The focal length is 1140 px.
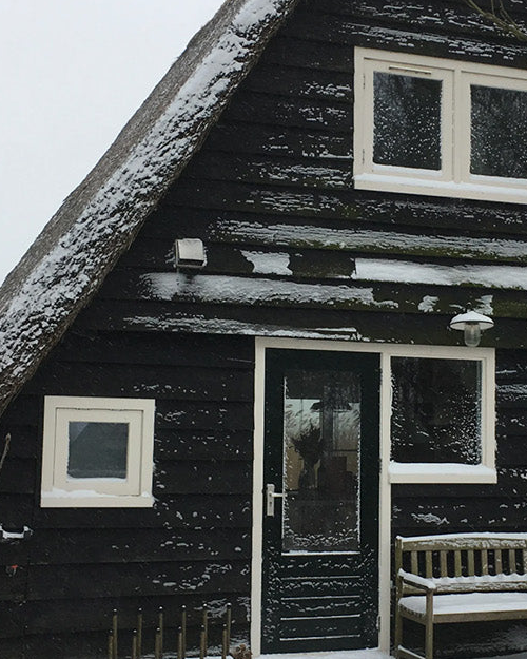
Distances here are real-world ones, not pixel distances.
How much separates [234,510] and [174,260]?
1.76 m

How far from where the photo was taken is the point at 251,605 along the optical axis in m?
7.89

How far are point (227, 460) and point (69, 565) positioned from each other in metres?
1.25

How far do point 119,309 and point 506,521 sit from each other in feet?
10.8

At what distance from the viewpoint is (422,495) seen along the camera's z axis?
327 inches

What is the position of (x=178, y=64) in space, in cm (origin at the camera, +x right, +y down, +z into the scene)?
(-83, -262, 1151)

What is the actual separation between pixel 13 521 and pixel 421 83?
173 inches

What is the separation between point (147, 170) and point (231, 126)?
1038mm

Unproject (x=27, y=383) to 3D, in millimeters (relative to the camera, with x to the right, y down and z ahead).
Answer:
(-1513, 350, 7562)

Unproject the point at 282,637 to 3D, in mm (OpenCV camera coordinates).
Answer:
(138, 2156, 7966)

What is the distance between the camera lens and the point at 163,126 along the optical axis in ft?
24.1

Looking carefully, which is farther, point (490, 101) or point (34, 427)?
point (490, 101)

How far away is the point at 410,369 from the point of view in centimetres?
842

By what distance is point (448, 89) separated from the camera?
8740mm

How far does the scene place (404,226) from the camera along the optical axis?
27.7 ft

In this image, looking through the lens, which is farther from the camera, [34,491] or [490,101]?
[490,101]

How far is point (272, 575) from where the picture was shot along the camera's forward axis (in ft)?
26.2

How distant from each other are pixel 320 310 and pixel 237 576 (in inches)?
76.4

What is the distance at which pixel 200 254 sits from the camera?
25.4 feet

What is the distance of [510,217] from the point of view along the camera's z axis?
8.70m
